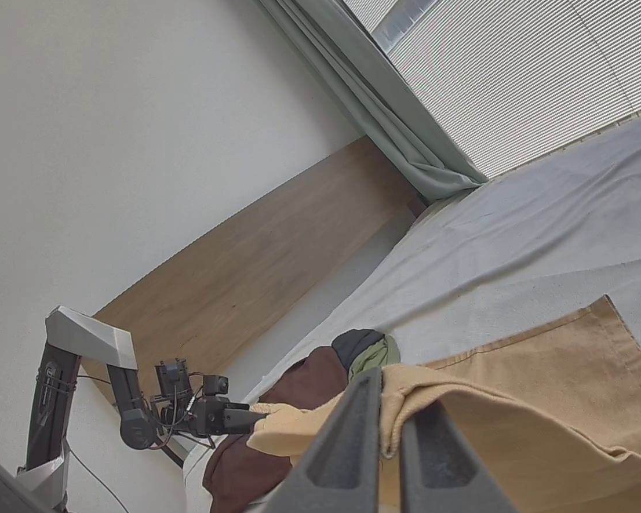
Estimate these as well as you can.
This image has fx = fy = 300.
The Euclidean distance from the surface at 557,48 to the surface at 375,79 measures 73.3 cm.
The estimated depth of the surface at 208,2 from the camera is 119.2 cm.
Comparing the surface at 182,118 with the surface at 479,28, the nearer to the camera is the surface at 479,28.
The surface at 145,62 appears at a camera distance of 105.8 cm.
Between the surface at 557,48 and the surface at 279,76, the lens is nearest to the surface at 557,48.
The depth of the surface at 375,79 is 112.4 cm.
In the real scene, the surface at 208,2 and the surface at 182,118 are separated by 71.6 cm, point to point.
